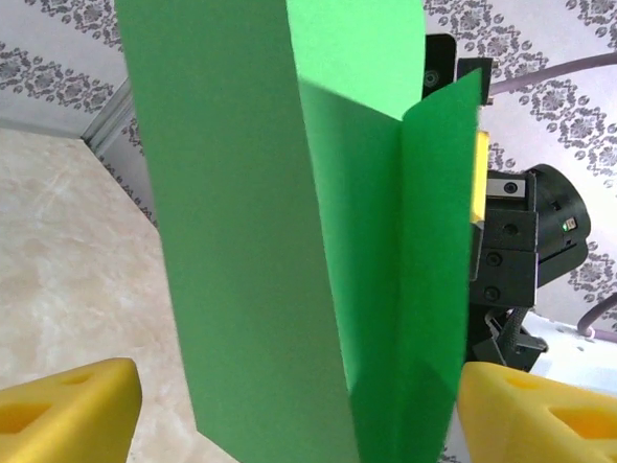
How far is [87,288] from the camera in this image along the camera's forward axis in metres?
0.49

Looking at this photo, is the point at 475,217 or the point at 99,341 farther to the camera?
the point at 99,341

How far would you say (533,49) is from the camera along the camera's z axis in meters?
0.64

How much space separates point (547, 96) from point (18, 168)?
2.578 ft

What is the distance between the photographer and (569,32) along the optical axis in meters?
0.63

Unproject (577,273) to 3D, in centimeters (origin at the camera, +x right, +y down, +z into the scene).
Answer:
(43.3, 6.7, 66.9)

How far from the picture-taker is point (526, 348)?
27.7 cm

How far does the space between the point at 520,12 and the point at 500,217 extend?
611mm

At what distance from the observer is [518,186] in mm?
200

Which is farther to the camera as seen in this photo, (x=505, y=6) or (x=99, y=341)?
(x=505, y=6)

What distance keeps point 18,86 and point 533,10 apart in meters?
0.80

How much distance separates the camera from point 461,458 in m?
0.71

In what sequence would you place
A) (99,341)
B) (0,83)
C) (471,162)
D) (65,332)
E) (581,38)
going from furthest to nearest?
1. (581,38)
2. (0,83)
3. (99,341)
4. (65,332)
5. (471,162)

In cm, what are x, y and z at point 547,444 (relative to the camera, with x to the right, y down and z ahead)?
(3.7, 3.3, 6.4)

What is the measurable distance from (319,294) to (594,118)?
73.4cm

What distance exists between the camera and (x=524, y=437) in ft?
0.23

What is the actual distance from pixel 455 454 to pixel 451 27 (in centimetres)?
71.5

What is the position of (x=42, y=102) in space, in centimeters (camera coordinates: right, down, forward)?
(-43.9, -21.2, 65.9)

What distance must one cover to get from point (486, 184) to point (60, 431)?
19.6 centimetres

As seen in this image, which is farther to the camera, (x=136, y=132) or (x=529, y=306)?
(x=136, y=132)

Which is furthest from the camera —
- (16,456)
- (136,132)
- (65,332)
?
(136,132)

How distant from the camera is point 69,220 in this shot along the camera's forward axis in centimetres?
55.3

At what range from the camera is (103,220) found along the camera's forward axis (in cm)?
61.4
